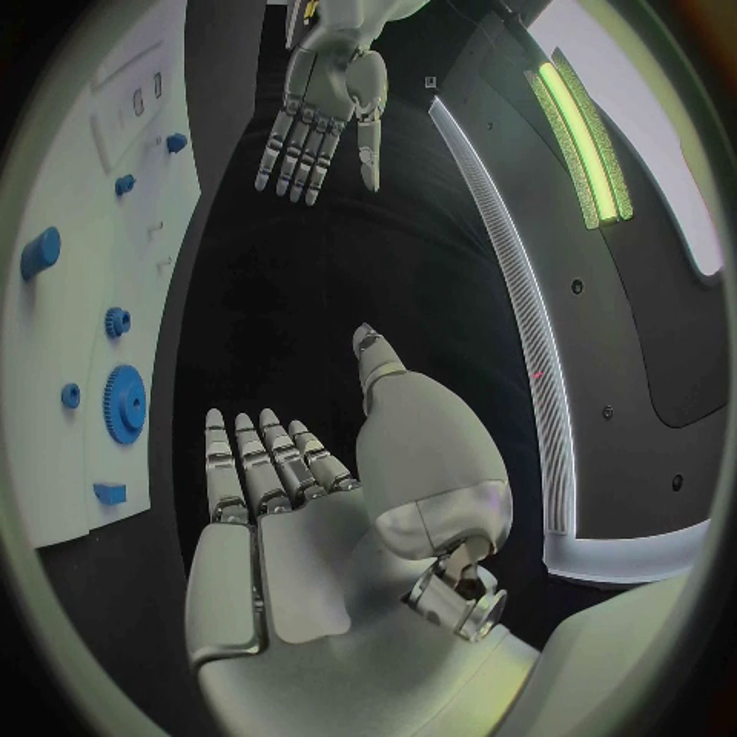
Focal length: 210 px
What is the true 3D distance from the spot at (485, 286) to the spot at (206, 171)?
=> My estimate is 1397 millimeters.
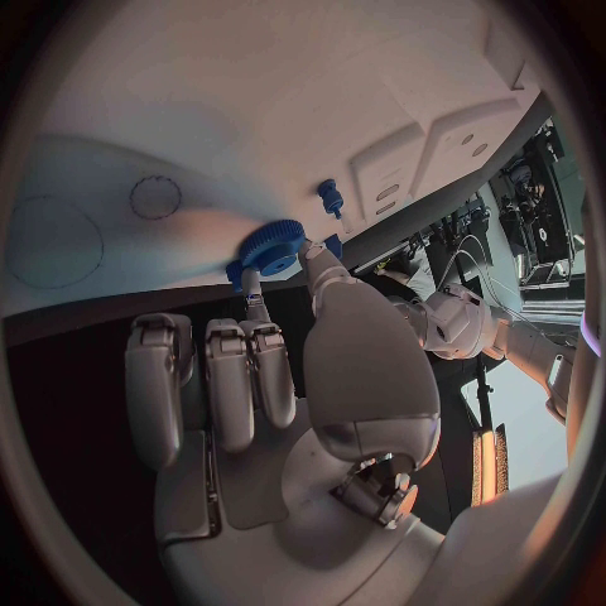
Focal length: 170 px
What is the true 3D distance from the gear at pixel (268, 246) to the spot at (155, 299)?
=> My estimate is 134 millimeters.
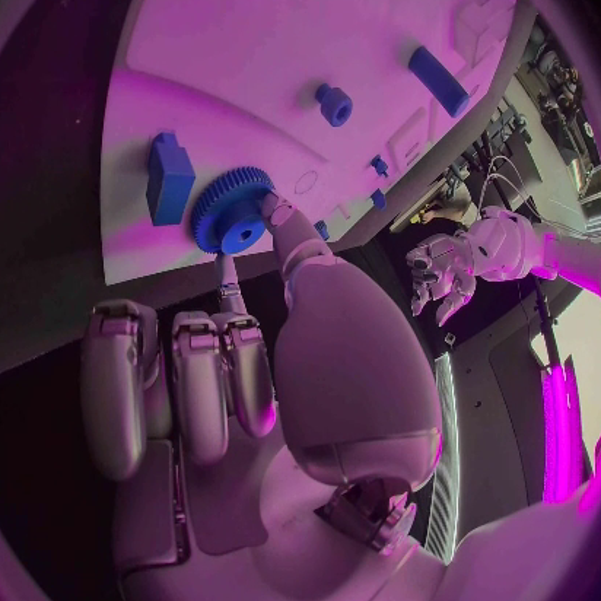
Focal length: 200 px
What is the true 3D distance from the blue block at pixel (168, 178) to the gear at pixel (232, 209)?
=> My estimate is 60 millimeters.
